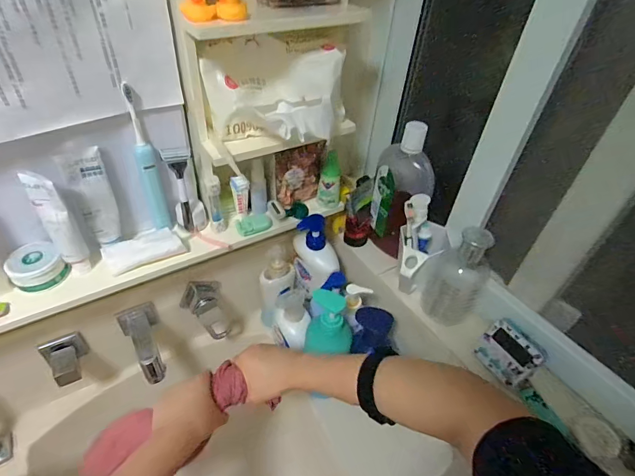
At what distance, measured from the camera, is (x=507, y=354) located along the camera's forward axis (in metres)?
0.53

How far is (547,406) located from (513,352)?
0.08 m

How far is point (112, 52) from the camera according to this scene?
41.6 centimetres

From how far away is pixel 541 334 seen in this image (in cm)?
53.7

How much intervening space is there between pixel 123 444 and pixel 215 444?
30.2cm

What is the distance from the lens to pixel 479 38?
0.50 meters

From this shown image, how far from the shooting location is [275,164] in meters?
0.60

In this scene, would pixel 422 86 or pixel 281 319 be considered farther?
pixel 281 319

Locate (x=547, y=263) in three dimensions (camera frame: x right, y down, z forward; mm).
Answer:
(316, 35, 534)

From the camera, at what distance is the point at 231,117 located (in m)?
0.48

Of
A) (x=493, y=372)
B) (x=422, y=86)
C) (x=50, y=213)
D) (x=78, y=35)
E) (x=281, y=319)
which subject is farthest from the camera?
(x=281, y=319)

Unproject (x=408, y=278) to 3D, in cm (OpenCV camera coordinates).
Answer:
(14.1, 6.4, 58.9)

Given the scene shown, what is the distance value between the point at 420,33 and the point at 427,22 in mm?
19

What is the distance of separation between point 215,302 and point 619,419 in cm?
59.3

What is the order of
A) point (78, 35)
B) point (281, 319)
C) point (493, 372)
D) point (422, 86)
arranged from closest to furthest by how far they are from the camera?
point (78, 35) → point (493, 372) → point (422, 86) → point (281, 319)

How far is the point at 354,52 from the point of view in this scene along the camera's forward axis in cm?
67.8

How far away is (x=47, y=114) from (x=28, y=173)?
7.8cm

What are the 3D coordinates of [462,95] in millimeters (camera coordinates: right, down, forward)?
(209, -207, 552)

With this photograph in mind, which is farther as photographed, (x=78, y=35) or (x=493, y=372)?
(x=493, y=372)

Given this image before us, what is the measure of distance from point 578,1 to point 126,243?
614 millimetres

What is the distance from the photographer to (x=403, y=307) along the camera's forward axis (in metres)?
0.65

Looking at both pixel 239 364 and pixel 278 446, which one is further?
pixel 278 446

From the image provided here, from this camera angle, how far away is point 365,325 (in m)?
0.63
